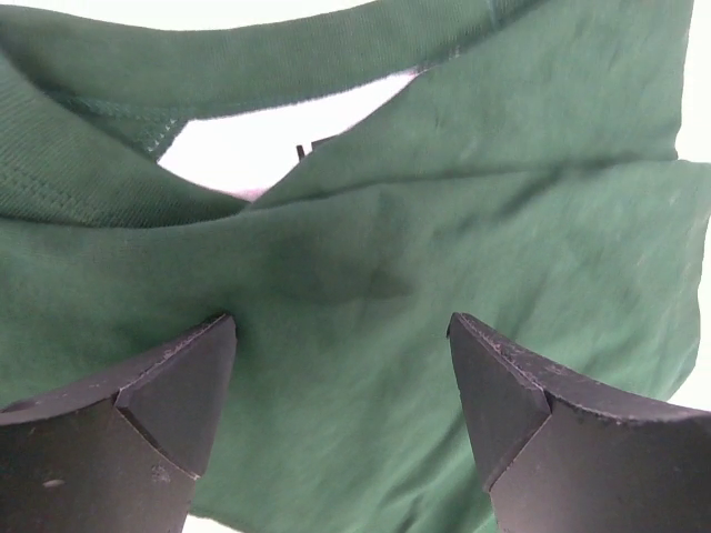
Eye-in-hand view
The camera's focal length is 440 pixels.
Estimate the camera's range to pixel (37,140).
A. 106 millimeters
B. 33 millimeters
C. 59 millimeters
A
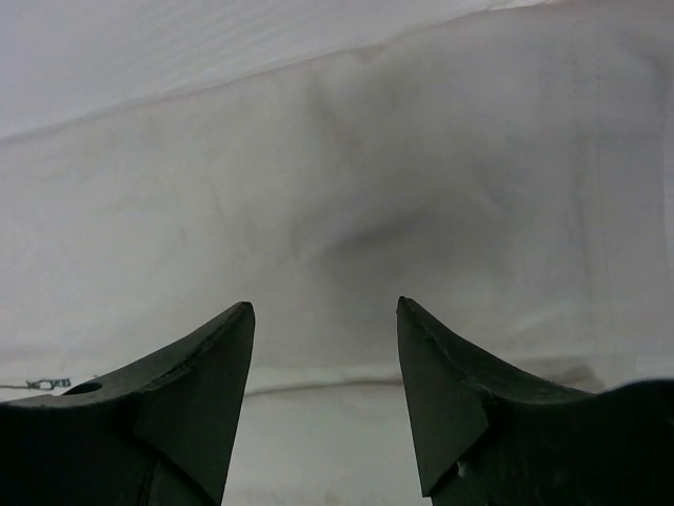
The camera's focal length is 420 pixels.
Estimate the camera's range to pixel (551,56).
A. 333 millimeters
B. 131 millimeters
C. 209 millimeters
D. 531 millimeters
B
